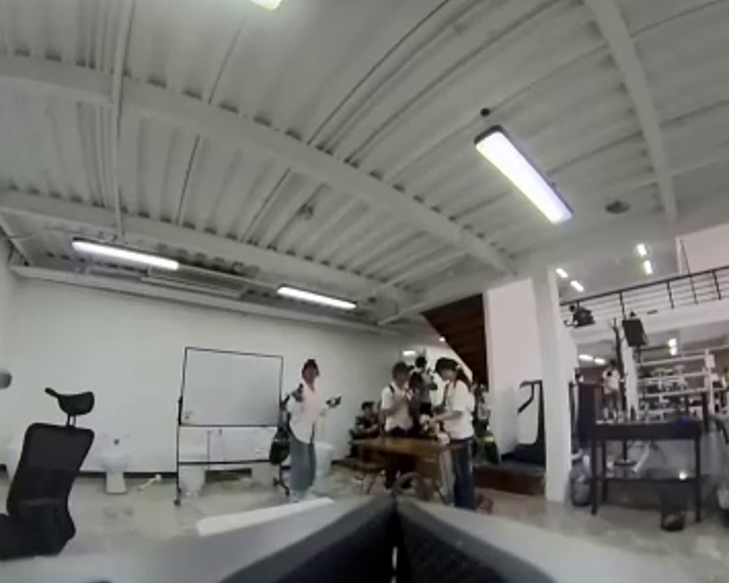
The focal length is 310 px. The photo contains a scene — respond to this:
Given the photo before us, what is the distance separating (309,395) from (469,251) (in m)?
2.344

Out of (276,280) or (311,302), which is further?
(311,302)

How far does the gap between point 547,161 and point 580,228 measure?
1.283m

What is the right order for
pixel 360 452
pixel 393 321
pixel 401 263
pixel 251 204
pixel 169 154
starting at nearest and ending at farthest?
1. pixel 169 154
2. pixel 251 204
3. pixel 401 263
4. pixel 360 452
5. pixel 393 321

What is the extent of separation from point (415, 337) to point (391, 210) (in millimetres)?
3905

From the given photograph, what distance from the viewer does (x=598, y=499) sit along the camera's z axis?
2.156 m

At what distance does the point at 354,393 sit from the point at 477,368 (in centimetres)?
230.4

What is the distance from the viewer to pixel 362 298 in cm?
488.6

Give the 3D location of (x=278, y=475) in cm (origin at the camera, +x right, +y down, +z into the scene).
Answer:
(-119.8, 238.7, 359.7)

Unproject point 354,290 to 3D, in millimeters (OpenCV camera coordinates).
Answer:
(-159, -19, 4754)

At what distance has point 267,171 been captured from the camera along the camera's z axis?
8.138 feet

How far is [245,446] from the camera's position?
3960mm

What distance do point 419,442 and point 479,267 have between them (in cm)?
246.9

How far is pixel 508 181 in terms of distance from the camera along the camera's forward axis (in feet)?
8.039

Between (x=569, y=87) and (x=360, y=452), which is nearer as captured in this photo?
(x=569, y=87)

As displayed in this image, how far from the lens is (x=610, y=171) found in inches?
82.42

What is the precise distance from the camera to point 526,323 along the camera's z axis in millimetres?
4466

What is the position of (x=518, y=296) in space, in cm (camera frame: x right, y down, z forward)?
(242.7, 3.0, 454.9)

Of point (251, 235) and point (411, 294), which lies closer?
point (251, 235)

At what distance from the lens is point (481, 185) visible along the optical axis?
2548 millimetres

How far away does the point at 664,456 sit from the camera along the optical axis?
1884 mm

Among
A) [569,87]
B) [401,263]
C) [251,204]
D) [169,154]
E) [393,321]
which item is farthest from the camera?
[393,321]

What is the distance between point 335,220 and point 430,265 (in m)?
1.226
